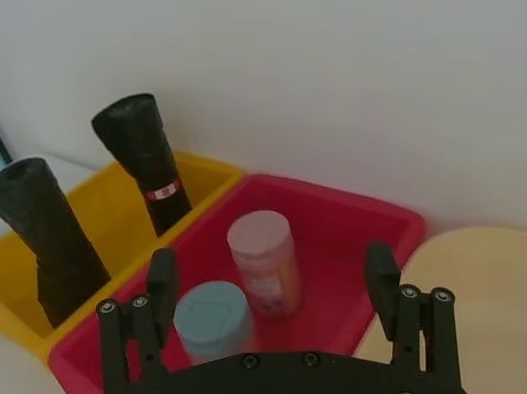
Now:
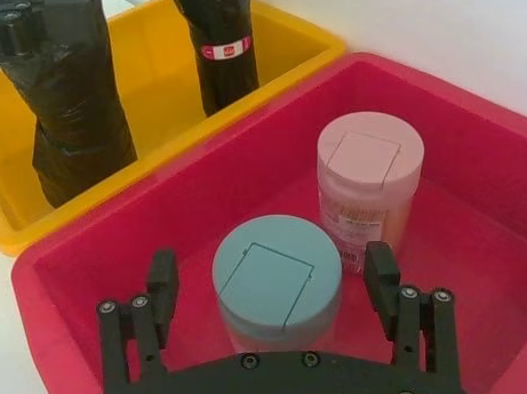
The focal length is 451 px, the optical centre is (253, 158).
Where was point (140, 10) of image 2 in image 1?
[97, 175]
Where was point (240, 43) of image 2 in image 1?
[172, 185]
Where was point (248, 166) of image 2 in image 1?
[191, 264]
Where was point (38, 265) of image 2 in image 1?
[64, 355]
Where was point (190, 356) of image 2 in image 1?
out of view
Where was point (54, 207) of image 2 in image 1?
[57, 330]
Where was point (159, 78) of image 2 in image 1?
[119, 220]
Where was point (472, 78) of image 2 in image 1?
[319, 176]
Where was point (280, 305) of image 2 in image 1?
[214, 328]
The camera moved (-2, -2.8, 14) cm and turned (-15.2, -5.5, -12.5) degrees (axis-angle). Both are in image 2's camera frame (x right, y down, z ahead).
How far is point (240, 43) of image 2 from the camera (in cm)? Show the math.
In image 1: (172, 185)
Lens distortion: small
With the camera's turn undone = (172, 185) rotated by (15.2, 5.5, 12.5) degrees = (224, 51)
Disparity in x = 224 − 240 = -16 px
Pixels from centre = 224 − 253 = -29 px
Depth = (focal length × move right − pixels from centre × move ahead) ÷ disparity = (451 × (-2) − (-29) × 14) ÷ (-16) = (-902 − (-406)) ÷ (-16) = -496 ÷ (-16) = 31.0 cm
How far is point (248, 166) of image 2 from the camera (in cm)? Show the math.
In image 1: (191, 264)
Lens distortion: small
With the camera's turn undone = (191, 264) rotated by (15.2, 5.5, 12.5) degrees = (228, 132)
Disparity in y = 132 − 166 = -34 px
Pixels from centre = 132 − 158 = -26 px
Depth = (focal length × move down − pixels from centre × move ahead) ÷ disparity = (451 × (-2.8) − (-26) × 14) ÷ (-34) = (-1262.8 − (-364)) ÷ (-34) = -898.8 ÷ (-34) = 26.4 cm
